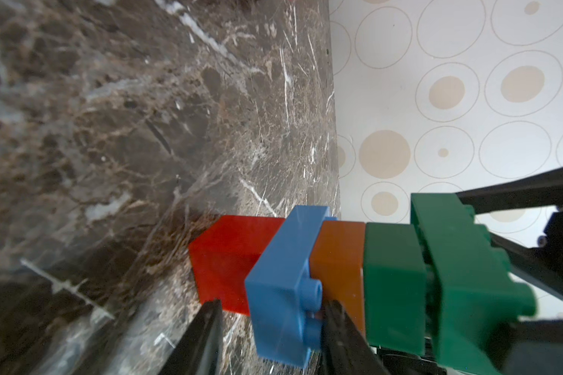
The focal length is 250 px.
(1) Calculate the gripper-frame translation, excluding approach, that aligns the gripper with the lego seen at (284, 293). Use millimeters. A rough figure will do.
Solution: 5 mm to the right and 17 mm up
